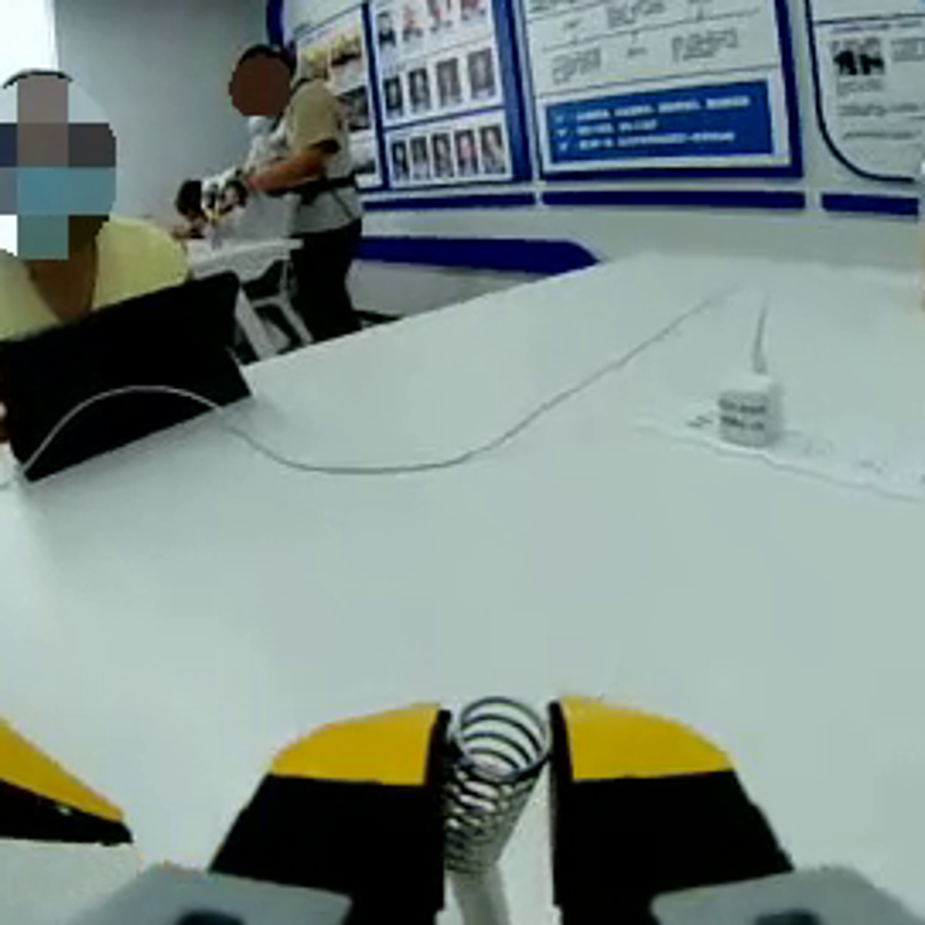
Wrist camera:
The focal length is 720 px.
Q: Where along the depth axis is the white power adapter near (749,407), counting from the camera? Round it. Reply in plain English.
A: The camera sees the white power adapter near (749,407) at a depth of 0.42 m.
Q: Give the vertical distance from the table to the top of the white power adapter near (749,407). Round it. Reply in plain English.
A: The top of the white power adapter near (749,407) is 0.04 m above the table.
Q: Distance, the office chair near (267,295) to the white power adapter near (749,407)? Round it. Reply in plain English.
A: Going straight from the office chair near (267,295) to the white power adapter near (749,407) covers 2.05 m.
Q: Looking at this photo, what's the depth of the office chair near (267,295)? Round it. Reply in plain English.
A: The office chair near (267,295) is at a depth of 2.24 m.
